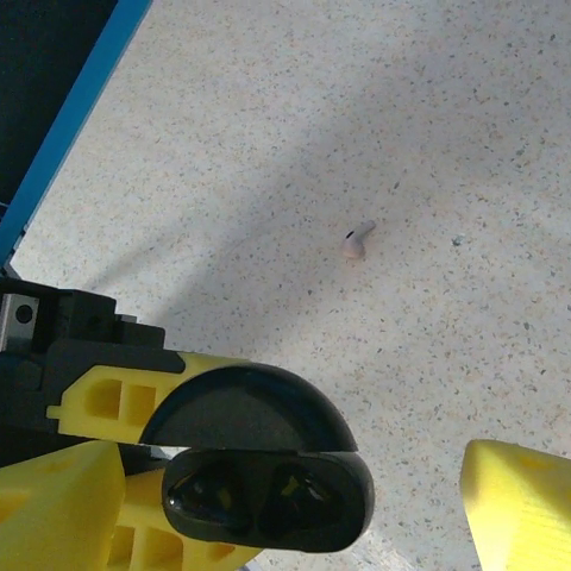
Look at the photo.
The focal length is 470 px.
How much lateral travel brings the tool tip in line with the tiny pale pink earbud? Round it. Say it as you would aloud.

two inches right

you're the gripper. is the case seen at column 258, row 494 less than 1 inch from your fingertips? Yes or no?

yes

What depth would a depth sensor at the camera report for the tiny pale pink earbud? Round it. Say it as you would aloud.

fourteen inches

